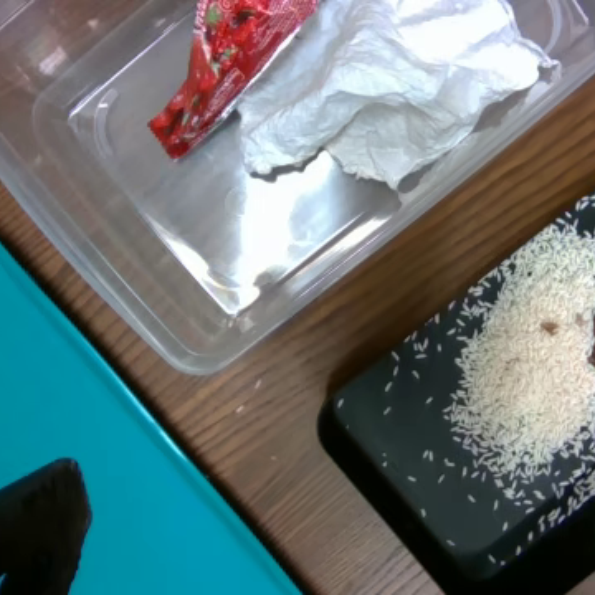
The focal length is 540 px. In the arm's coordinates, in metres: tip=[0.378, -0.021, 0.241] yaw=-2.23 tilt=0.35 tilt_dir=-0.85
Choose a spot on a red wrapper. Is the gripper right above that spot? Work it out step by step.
Red wrapper: at (243, 27)
Going straight down, the gripper lands at: (315, 316)
Gap right in the image ≈ -0.040 m
Gap up in the image ≈ 0.161 m
Image right, in the arm's axes = (cos(yaw), sin(yaw)) = (cos(-2.23), sin(-2.23)) = (-0.612, -0.790)
Image up, in the arm's axes = (-sin(yaw), cos(yaw)) = (0.790, -0.612)
Move = gap right × image right + gap up × image up = -0.040 × (-0.612, -0.790) + 0.161 × (0.790, -0.612) = (0.152, -0.067) m
Target = tip + move = (0.378, -0.021) + (0.152, -0.067) = (0.530, -0.088) m
Length of the move = √(0.152² + (-0.067)²) = 0.166 m
Lined up (within 0.02 m)? 0.166 ≥ 0.02, so no
